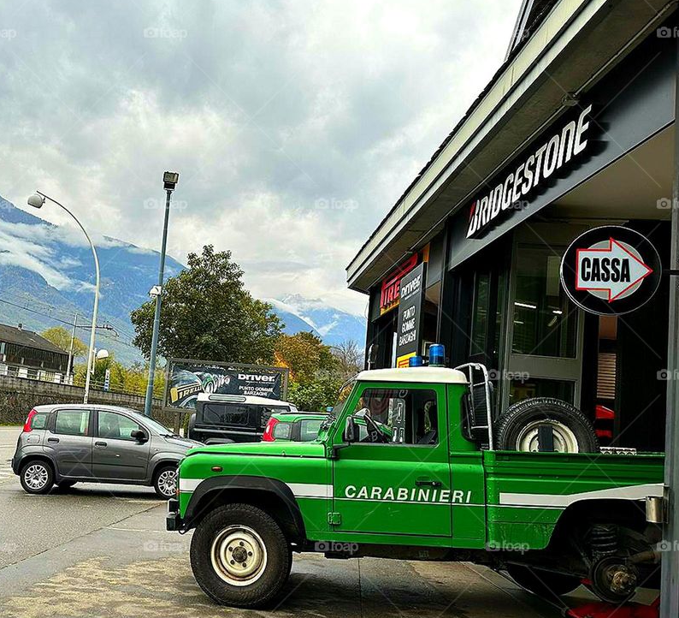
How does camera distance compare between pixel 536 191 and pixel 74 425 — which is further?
pixel 74 425

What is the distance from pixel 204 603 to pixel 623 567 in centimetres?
346

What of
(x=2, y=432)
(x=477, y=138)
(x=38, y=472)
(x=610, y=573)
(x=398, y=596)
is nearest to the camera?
(x=610, y=573)

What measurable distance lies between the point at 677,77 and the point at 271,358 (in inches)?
2016

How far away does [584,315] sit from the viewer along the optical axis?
1213 cm

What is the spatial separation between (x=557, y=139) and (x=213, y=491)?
4.81m

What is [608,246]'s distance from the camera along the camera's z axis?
769cm

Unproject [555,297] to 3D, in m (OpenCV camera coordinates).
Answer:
(3.15, -0.17, 12.24)

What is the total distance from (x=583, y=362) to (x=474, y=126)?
14.0ft

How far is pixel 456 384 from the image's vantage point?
725 cm

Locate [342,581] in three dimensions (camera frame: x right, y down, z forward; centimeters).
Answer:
(3, 281, 854)

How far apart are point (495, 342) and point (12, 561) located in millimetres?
7746

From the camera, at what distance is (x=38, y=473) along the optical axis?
47.9ft

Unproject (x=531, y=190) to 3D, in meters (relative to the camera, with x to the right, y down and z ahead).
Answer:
(2.10, -1.29, 9.16)

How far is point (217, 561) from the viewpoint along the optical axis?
6.97 meters

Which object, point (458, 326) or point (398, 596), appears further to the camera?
point (458, 326)

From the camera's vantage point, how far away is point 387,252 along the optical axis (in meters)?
17.7

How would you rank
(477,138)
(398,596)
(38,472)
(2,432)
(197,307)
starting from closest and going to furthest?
(398,596), (477,138), (38,472), (2,432), (197,307)

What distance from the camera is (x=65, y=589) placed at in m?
7.05

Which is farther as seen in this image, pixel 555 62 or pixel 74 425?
pixel 74 425

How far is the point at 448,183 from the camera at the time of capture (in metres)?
11.7

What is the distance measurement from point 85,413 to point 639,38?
11914 mm

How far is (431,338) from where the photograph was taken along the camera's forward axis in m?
21.7
